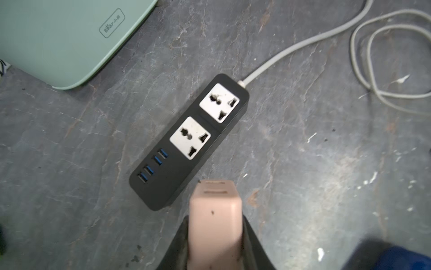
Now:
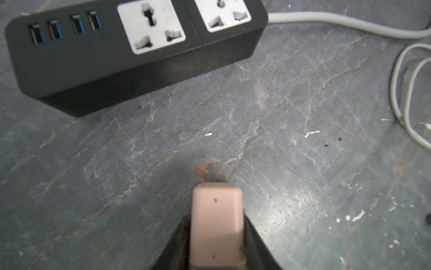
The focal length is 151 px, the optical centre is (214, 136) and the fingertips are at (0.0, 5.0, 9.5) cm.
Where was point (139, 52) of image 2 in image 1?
[192, 157]
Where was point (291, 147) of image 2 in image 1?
[301, 154]
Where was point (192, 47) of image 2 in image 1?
[216, 137]
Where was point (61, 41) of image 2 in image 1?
[154, 174]
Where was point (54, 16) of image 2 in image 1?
[145, 163]
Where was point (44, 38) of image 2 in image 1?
[146, 177]
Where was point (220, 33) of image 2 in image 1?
[226, 119]
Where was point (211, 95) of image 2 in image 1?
[234, 149]
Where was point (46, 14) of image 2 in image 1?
[141, 164]
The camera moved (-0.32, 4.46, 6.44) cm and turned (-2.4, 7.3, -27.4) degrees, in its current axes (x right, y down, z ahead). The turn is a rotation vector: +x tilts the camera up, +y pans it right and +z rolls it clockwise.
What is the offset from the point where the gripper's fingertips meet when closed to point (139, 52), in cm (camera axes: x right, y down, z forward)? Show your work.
Match in image 1: (192, 157)
Lens distortion: small
With the camera's turn undone = (192, 157) rotated by (2.4, -7.3, 27.4) degrees = (167, 134)
Parallax in y = 134 - 52 = 82 px
Pixels from centre = 134 - 136 = -2 px
Depth = (focal length × move down - pixels from centre × move ahead) / parallax = (151 × 4.46 - (-2) × 6.44) / 82 = (673.46 - (-12.88)) / 82 = 686.34 / 82 = 8.4 cm
Right of the camera ≈ -4.1 cm
Down from the camera ≈ -4.4 cm
From the fingertips = (right, down, depth) - fingertips = (-4.1, -4.4, 8.4) - (0.0, 5.0, 9.5) = (-4.1, -9.4, -1.1) cm
Between the fingers? no
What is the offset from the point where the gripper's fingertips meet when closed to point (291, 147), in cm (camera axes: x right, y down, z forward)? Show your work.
Match in image 1: (301, 154)
Lens distortion: small
With the camera's turn undone = (301, 154) rotated by (2.4, -7.3, 27.4) degrees = (262, 178)
Parallax in y = 178 - 147 = 31 px
Pixels from centre = 178 - 136 = 42 px
Depth = (focal length × move down - pixels from centre × move ahead) / parallax = (151 × 4.46 - 42 × 6.44) / 31 = (673.46 - 270.48) / 31 = 402.98 / 31 = 13.0 cm
Right of the camera = (x - centre x) × depth / focal length = (291 - 214) × 13.0 / 151 = 6.6 cm
Down from the camera = (y - centre y) × depth / focal length = (147 - 136) × 13.0 / 151 = 0.9 cm
From the fingertips = (right, down, depth) - fingertips = (6.6, 0.9, 13.0) - (0.0, 5.0, 9.5) = (6.6, -4.1, 3.5) cm
Between the fingers? no
